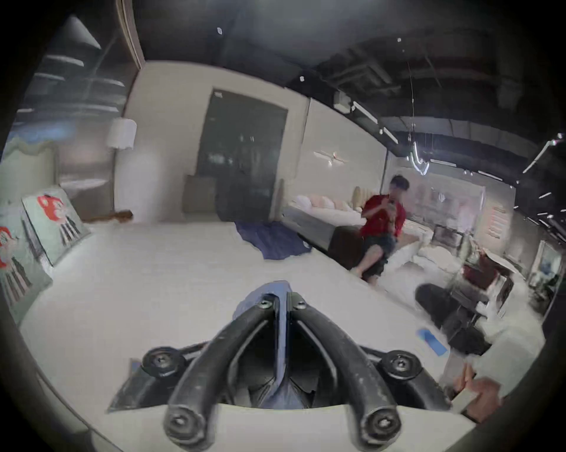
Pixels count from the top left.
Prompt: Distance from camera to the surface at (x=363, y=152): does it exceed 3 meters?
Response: Yes.

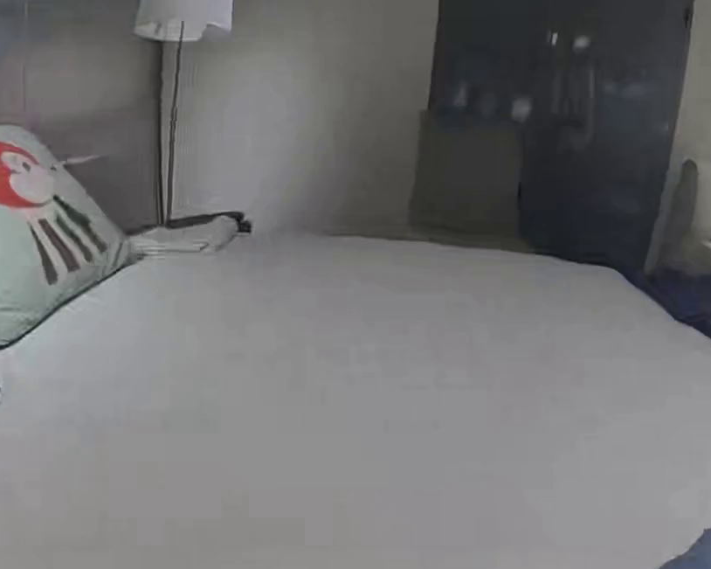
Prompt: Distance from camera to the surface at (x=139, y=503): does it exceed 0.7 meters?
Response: No.

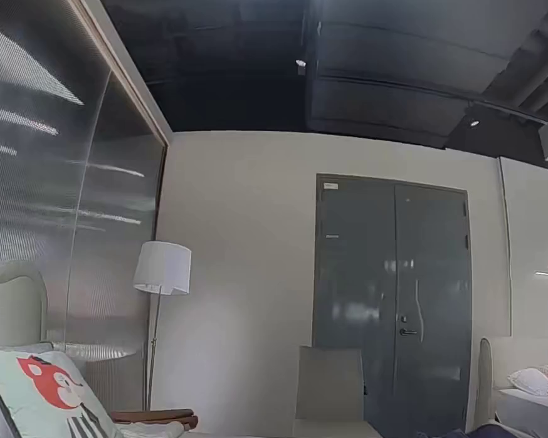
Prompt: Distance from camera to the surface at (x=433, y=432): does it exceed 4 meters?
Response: No.

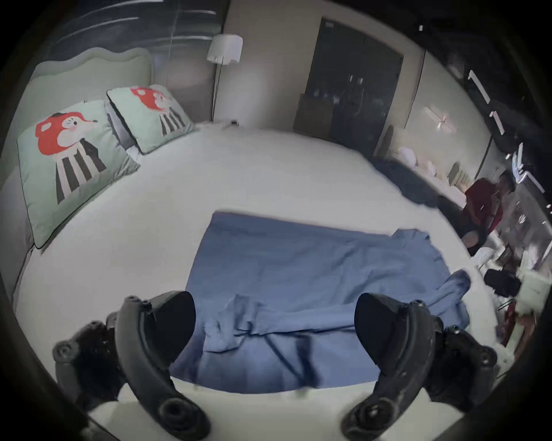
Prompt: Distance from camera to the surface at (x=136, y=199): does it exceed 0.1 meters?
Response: Yes.

